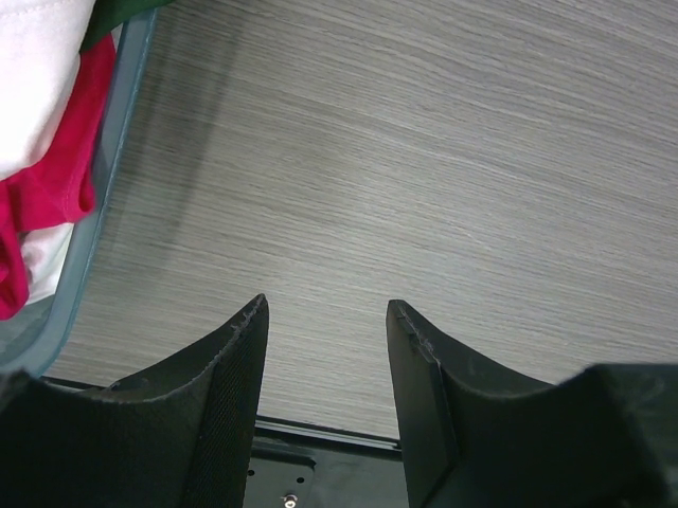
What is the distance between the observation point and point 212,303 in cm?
28.6

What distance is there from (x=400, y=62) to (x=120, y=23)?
0.500 ft

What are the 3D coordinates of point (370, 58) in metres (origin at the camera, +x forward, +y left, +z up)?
(0.247, -0.018, 0.118)

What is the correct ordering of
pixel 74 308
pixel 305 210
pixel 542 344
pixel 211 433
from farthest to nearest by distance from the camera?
pixel 542 344 > pixel 305 210 > pixel 74 308 > pixel 211 433

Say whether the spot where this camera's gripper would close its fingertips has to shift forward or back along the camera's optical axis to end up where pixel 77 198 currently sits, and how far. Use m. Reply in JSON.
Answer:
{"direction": "forward", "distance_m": 0.020}

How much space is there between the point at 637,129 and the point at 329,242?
0.720 feet

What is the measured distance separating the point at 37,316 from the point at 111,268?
58 mm

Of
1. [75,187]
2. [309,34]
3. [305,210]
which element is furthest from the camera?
[305,210]

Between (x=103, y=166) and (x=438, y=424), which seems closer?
(x=438, y=424)

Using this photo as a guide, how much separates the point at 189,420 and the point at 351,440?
299 millimetres

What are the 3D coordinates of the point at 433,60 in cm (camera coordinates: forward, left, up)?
(25.0, -5.7, 11.9)

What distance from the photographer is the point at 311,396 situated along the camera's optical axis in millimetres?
317

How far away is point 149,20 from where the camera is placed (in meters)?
0.163

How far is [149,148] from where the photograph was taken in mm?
250

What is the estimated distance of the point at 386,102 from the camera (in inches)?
10.05

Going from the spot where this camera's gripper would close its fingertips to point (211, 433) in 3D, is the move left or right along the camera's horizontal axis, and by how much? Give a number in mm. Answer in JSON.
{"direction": "left", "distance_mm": 21}

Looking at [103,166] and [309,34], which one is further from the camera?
[309,34]

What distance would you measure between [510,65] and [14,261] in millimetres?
308

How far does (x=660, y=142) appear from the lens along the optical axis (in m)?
0.280

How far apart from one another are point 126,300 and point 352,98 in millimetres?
198

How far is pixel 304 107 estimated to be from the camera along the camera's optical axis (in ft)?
0.827

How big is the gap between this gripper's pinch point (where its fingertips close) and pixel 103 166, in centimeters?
11.7

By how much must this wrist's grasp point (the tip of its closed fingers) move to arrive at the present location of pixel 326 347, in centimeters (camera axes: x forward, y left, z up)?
(15.5, 0.6, -4.9)

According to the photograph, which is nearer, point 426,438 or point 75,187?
point 426,438

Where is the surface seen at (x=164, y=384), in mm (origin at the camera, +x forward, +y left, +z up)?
(73, 31, -23)

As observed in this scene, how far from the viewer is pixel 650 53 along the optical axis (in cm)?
26.1

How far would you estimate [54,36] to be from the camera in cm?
14.4
